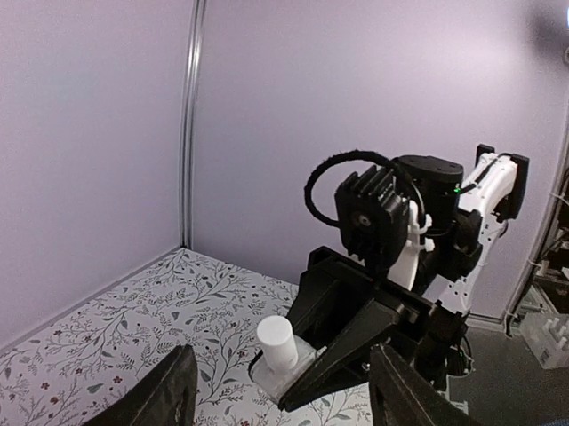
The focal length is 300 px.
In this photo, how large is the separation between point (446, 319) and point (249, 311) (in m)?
0.428

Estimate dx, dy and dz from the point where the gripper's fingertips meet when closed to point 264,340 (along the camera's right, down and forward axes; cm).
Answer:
(-0.8, 0.6, 3.1)

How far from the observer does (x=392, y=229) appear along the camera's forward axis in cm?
13.8

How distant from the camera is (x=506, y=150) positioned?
22.48 inches

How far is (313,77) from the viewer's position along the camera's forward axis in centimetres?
70.6

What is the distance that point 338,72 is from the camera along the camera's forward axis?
2.230ft

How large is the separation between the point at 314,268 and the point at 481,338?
693mm

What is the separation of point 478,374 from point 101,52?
1.086m

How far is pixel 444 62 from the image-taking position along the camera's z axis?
57.6cm

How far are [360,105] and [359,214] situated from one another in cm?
60.8

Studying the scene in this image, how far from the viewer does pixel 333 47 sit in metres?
0.666

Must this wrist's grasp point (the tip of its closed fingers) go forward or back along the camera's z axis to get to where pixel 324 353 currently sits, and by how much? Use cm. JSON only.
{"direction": "forward", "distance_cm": 5.8}

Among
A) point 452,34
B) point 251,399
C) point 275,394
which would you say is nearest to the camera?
point 275,394

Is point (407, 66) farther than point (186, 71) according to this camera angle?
No

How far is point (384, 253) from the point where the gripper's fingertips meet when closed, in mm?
84

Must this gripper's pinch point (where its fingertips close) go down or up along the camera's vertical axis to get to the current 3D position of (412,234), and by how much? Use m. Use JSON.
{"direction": "up", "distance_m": 0.037}

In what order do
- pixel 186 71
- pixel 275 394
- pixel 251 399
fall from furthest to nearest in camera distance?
pixel 186 71, pixel 251 399, pixel 275 394

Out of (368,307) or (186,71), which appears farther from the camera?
(186,71)

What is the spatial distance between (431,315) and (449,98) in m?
0.614

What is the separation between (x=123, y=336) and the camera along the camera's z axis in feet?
1.720

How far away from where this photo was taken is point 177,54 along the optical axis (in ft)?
2.480

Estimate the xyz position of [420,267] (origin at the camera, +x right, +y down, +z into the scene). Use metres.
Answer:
(0.113, 0.048, 0.227)

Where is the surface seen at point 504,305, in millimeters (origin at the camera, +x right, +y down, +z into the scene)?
(616, 268, 653)

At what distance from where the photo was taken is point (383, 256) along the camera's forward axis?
15.3cm

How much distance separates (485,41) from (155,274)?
1.025 metres

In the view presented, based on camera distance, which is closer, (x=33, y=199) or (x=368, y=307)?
(x=368, y=307)

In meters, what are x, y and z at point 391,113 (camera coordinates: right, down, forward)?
(0.259, -0.226, 0.659)
